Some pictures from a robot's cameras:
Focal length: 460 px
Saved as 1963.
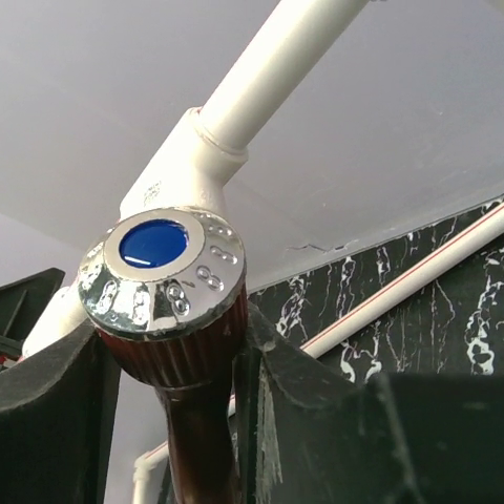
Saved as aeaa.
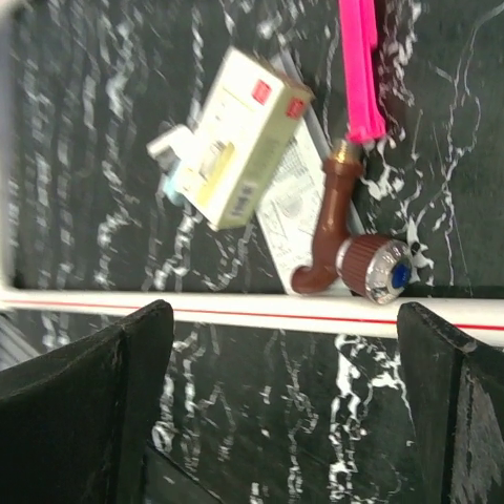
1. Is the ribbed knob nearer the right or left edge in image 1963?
left
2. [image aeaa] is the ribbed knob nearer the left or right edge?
right
